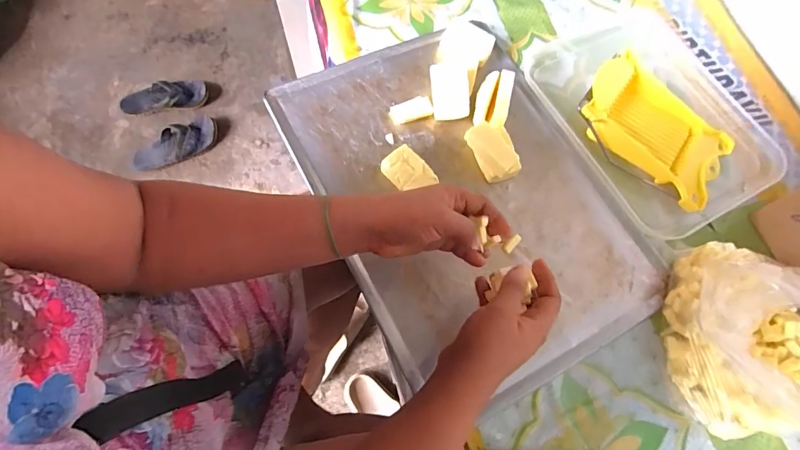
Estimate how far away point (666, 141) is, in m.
0.495
